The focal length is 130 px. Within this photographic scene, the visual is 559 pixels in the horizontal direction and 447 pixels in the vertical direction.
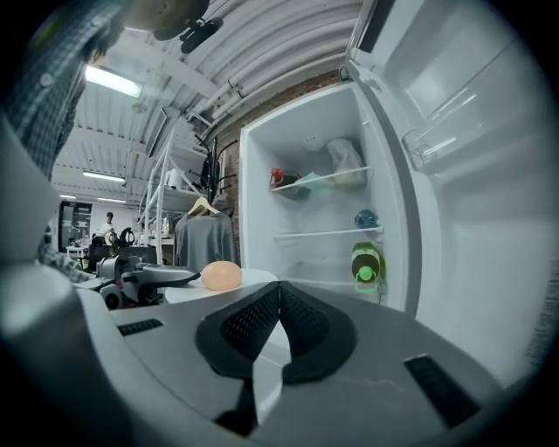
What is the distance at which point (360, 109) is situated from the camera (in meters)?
0.291

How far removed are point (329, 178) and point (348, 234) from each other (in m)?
0.343

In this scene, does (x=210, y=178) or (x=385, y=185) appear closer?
(x=385, y=185)

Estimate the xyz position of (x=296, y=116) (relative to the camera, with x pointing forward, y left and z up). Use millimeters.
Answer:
(393, -59, 371)

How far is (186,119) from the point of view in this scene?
1.281 meters

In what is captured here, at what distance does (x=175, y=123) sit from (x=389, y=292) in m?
2.507

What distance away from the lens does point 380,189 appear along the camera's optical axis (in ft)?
1.067

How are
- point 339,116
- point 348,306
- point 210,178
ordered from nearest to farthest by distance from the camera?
point 348,306 → point 339,116 → point 210,178

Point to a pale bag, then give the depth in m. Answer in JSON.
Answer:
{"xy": [345, 160], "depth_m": 0.479}

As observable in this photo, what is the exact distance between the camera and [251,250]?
0.430 m

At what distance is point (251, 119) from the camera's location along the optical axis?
125.4 cm

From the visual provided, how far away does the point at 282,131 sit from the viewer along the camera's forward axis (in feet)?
1.520

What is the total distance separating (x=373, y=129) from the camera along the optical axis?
0.809 ft

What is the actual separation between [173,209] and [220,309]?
185.4 cm

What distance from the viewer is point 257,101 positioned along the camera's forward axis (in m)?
1.197

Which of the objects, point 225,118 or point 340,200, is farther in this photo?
point 225,118

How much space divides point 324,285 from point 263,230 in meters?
0.293

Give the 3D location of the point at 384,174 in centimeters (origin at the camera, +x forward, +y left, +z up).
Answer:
(26.1, -25.4, 11.5)
